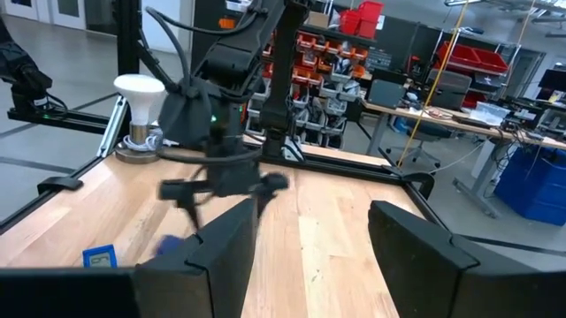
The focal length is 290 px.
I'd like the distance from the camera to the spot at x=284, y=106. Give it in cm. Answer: 66.7cm
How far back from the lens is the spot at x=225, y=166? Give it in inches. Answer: 13.9in
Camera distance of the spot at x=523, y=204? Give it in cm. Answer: 273.6cm
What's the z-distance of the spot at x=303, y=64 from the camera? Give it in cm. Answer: 221.2cm
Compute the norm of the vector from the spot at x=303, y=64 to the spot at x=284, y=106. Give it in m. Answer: 1.671m
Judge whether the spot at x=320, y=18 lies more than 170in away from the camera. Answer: No
